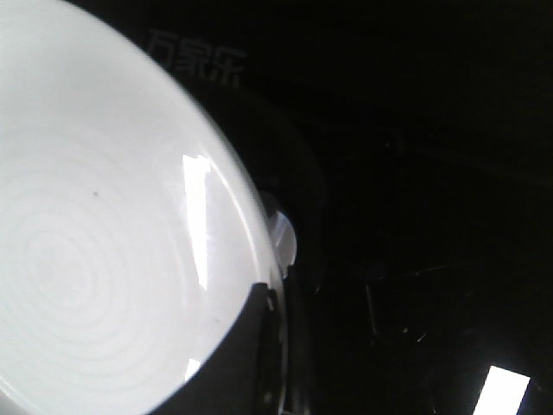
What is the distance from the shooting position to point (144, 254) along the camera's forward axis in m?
0.149

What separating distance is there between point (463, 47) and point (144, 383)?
0.173 m

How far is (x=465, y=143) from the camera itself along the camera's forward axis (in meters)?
0.164

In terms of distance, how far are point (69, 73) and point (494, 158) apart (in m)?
0.153

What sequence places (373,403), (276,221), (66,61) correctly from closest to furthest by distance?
1. (373,403)
2. (66,61)
3. (276,221)

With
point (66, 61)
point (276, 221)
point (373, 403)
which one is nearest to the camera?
point (373, 403)

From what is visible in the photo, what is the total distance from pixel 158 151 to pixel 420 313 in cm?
12.1

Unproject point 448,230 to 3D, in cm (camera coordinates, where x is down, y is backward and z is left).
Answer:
(1.3, -16.9, -6.9)

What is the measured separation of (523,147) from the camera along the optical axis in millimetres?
160

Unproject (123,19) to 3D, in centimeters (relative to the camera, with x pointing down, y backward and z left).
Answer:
(-7.6, -18.3, 6.4)

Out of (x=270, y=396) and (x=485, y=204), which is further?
(x=485, y=204)

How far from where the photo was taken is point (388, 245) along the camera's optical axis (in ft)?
0.571

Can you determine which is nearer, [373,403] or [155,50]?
[373,403]

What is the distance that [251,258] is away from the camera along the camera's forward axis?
133 mm

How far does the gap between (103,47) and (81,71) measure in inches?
0.46

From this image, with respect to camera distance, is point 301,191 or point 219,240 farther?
point 301,191

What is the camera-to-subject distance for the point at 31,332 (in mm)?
168

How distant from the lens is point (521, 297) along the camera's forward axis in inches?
6.56

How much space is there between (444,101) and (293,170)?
0.064 meters

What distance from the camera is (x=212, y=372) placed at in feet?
0.276

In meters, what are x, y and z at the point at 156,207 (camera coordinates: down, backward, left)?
(0.003, -0.145, 0.040)

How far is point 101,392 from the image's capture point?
166 millimetres
